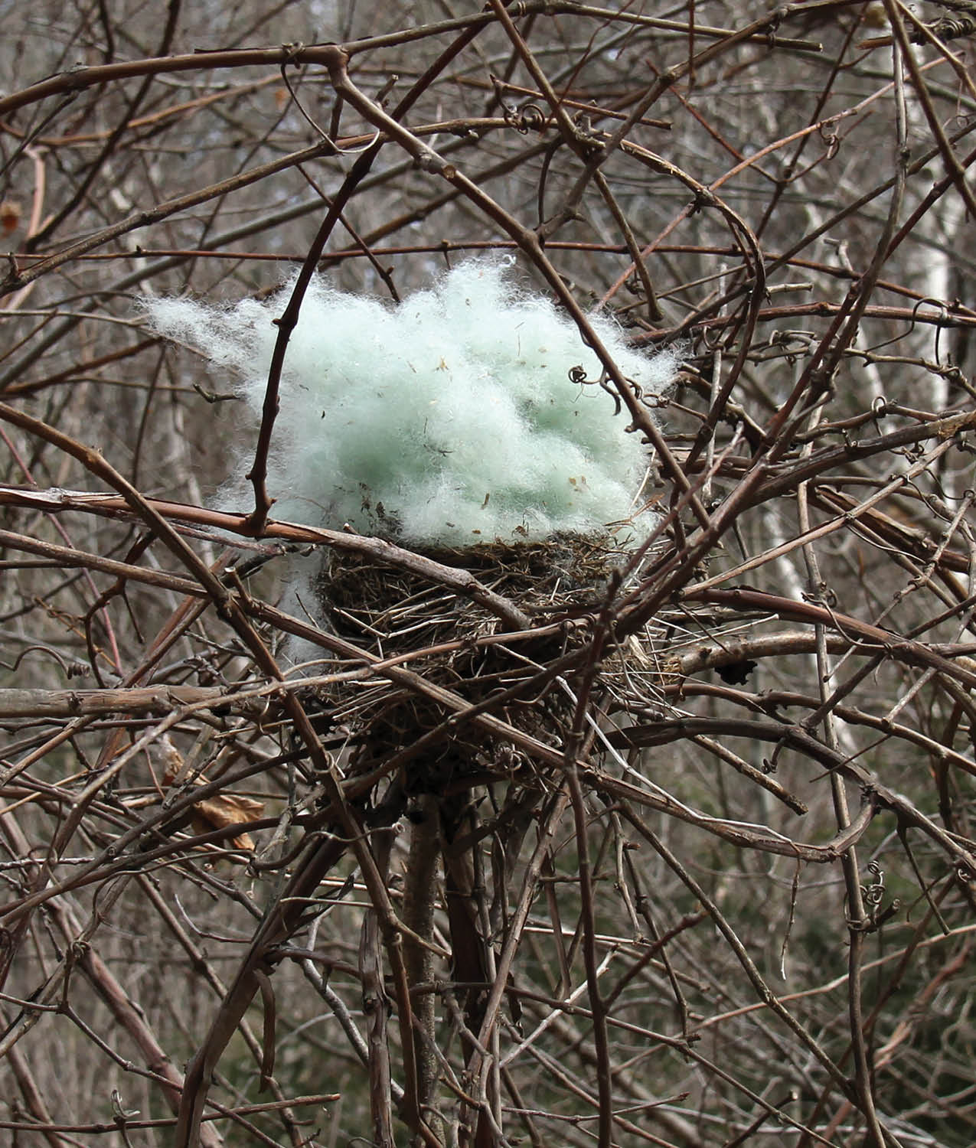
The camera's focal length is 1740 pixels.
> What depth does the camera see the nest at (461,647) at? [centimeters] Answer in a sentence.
The nest at (461,647) lies at roughly 49.6 cm from the camera.
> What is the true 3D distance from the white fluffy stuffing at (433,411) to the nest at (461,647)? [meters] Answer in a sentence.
Between the white fluffy stuffing at (433,411) and the nest at (461,647), the distance is 0.102 m.
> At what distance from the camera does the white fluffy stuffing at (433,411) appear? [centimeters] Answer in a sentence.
From where the picture was taken, the white fluffy stuffing at (433,411) is about 56.6 cm away.
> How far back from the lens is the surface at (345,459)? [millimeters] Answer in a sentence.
In this image, the depth of the surface at (345,459) is roughly 573 mm.
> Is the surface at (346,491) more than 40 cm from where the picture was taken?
yes
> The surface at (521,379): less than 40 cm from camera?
no
